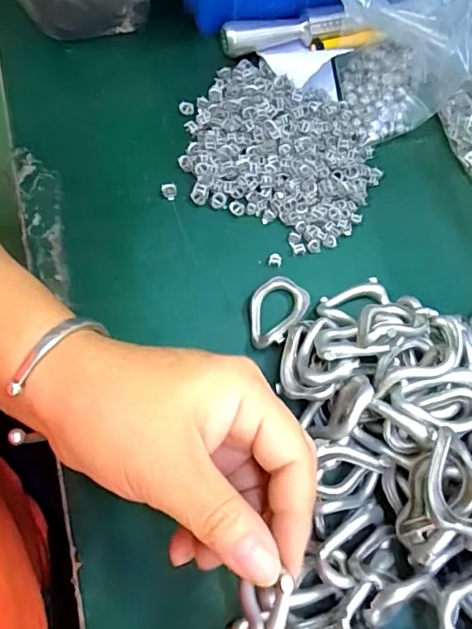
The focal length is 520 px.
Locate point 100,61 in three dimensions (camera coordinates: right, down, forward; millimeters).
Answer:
(-96, -181, 371)

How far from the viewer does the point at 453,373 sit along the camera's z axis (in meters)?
0.241

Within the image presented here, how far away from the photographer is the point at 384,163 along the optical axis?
33.8 cm

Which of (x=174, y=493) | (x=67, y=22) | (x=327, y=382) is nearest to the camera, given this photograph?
(x=174, y=493)

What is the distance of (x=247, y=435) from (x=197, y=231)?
0.526ft

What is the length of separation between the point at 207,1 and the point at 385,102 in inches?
5.89

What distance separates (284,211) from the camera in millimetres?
318

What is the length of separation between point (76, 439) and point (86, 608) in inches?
4.43

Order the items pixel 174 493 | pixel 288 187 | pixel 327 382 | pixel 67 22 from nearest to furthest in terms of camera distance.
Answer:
pixel 174 493, pixel 327 382, pixel 288 187, pixel 67 22

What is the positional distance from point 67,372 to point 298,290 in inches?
5.93

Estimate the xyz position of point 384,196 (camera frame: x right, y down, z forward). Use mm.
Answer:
(98, -78, 332)

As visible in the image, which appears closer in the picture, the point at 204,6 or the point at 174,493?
the point at 174,493

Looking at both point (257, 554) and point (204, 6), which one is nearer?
point (257, 554)

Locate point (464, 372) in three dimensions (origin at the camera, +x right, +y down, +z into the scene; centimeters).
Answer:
(10.9, 2.8, 24.0)

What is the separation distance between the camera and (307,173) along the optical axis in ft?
1.049

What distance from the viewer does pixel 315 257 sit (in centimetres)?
31.3

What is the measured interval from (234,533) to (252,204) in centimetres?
20.1

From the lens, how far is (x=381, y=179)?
33.4 centimetres

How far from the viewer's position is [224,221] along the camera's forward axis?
322mm

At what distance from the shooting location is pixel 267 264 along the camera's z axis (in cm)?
31.2

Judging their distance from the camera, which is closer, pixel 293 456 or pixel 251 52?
pixel 293 456

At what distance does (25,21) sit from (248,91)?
0.530 ft

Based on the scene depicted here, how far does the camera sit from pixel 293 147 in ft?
1.055
